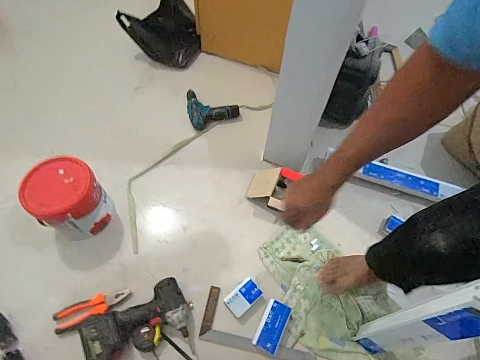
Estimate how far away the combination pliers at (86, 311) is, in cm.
77.0
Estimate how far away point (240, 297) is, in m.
0.785
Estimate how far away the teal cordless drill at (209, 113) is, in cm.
114.0
